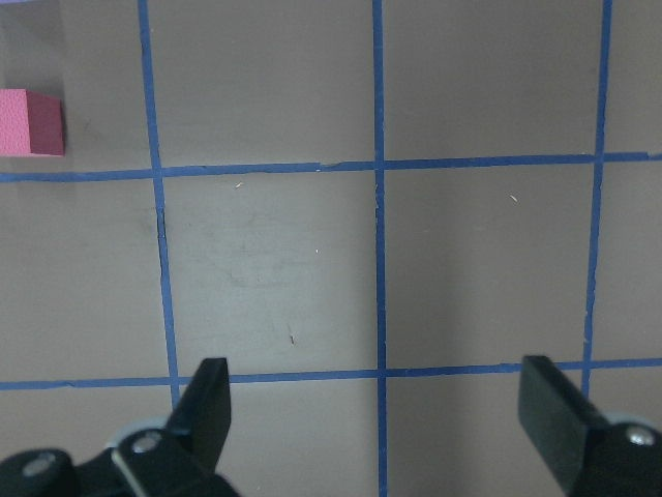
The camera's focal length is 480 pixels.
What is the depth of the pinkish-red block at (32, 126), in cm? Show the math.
Actual size ~ 6.0 cm
Opposite edges: (32, 92), (32, 155)
Size in the image = 155 - 92 = 63 px
Distance from the camera = focal length * actual size / size in the image = 480 * 6.0 / 63 = 45.7 cm
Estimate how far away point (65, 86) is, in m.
0.505
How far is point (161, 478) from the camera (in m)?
0.085
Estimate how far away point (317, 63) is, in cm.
50.7
